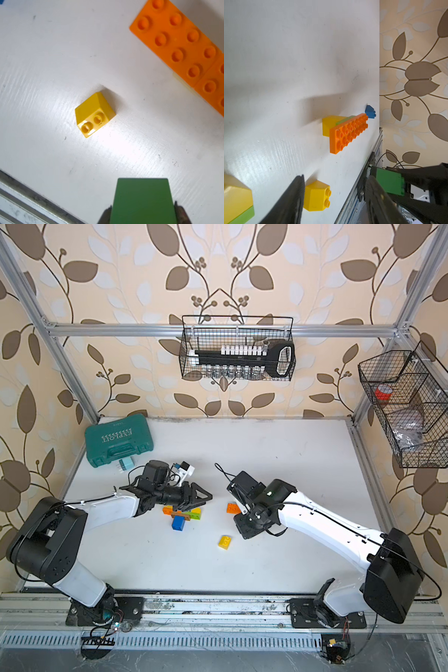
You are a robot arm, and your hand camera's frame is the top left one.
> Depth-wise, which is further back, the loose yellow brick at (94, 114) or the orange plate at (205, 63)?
The loose yellow brick, it's more distant.
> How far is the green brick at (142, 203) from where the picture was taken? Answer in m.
Maybe 0.092 metres.
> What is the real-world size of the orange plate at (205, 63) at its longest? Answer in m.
I'd say 0.063 metres.
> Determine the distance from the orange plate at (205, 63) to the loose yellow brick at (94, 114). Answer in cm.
Somewhere around 10.7 centimetres.
